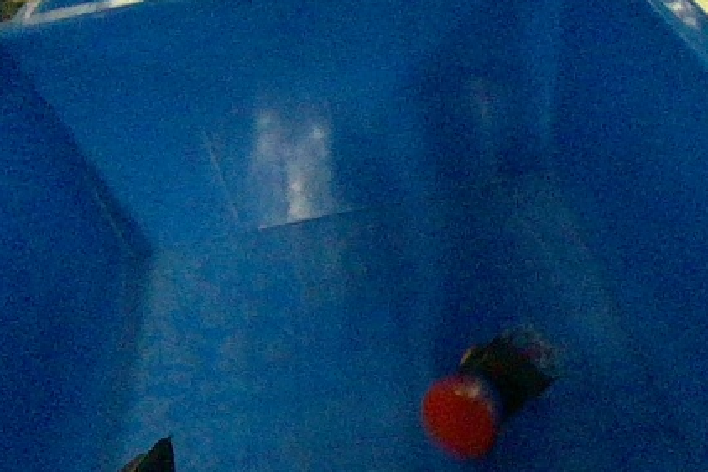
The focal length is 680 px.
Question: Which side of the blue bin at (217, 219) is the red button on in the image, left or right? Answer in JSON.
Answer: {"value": "right"}

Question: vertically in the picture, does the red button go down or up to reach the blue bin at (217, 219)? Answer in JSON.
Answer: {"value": "up"}

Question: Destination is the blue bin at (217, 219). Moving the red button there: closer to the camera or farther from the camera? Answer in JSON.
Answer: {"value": "farther"}

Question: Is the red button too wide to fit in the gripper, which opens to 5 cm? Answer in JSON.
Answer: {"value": false}

